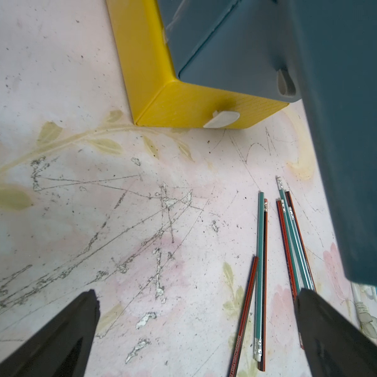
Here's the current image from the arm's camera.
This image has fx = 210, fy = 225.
[request] Find the depth of the lowest drawer at (161, 98).
[reply] 17.1 centimeters
[request] To center the lowest drawer at (161, 98) on the gripper's axis, what sideways and vertical motion is required?
[reply] left: 2.9 centimeters, up: 6.9 centimeters
